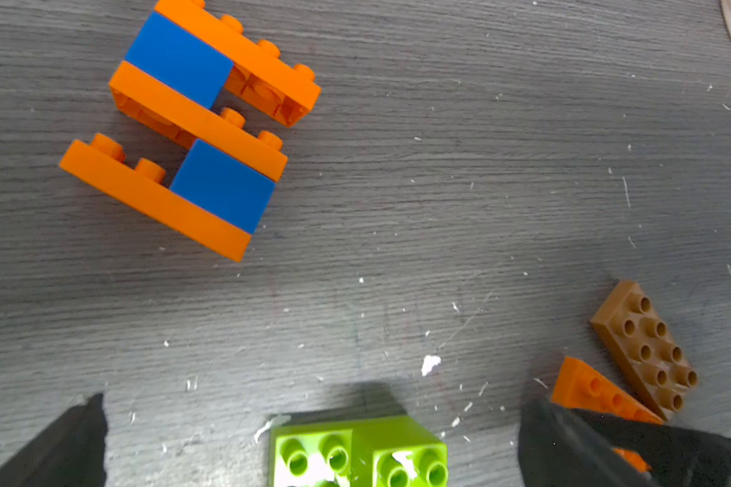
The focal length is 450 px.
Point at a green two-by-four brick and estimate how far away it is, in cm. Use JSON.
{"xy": [363, 470], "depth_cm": 16.8}
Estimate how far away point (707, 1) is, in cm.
30.3
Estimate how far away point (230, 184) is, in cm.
15.4
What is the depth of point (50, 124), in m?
0.17
